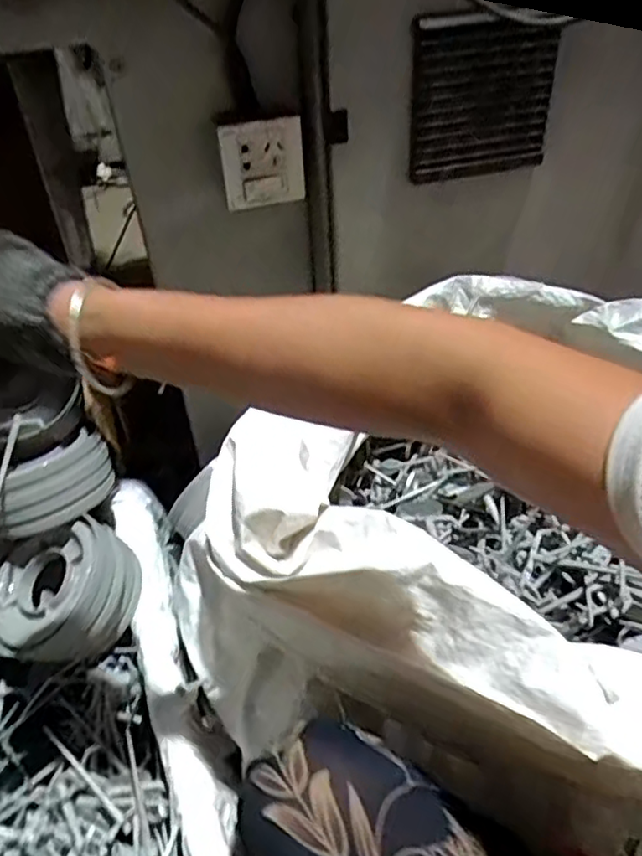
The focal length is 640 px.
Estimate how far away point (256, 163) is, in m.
0.661
